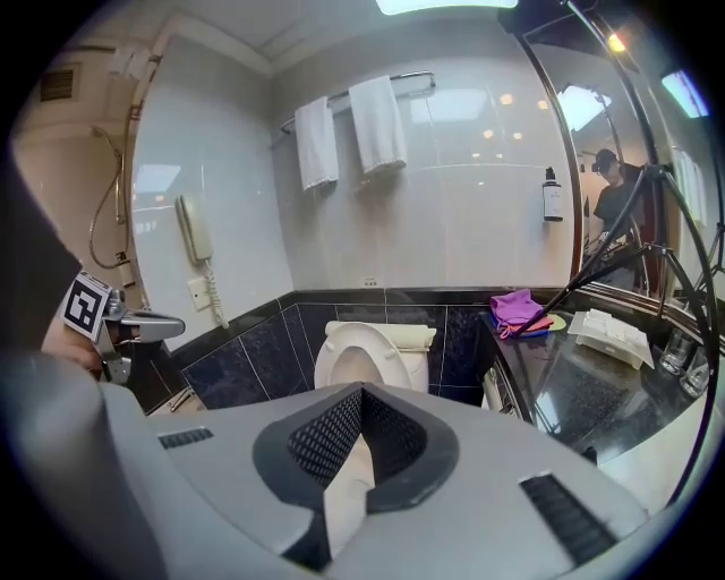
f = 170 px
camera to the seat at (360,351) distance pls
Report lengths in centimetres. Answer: 53.0
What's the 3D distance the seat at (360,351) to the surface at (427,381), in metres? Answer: 0.339
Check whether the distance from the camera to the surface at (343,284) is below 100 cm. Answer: Yes.
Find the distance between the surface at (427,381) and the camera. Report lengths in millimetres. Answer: 636
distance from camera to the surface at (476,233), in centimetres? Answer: 47.4
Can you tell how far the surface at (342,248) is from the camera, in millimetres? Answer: 655
